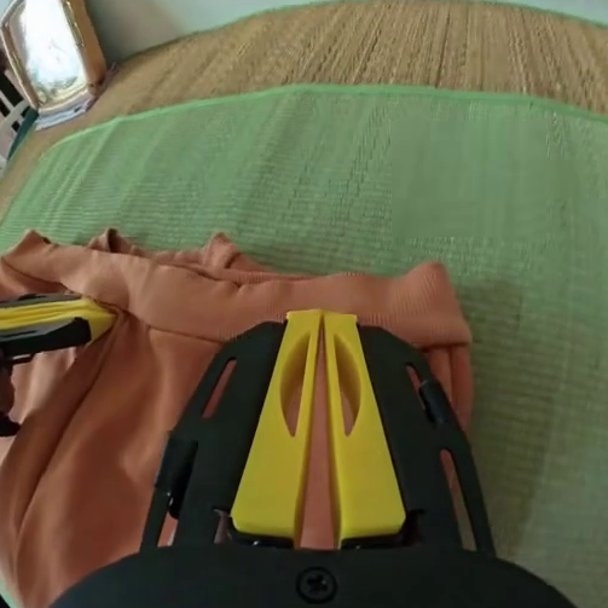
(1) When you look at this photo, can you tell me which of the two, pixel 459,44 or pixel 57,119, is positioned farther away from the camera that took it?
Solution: Depth comparison of pixel 459,44 and pixel 57,119: the farther is pixel 57,119.
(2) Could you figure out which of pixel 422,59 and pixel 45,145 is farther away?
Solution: Between pixel 45,145 and pixel 422,59, the one that lies farther from the camera is pixel 45,145.
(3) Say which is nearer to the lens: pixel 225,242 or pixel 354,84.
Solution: In the comparison between pixel 225,242 and pixel 354,84, the closer to the camera is pixel 225,242.
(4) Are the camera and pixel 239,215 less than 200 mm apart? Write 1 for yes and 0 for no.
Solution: 0
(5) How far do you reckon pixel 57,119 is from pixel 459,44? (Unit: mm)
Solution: The segment joining pixel 57,119 and pixel 459,44 has a length of 964 mm.
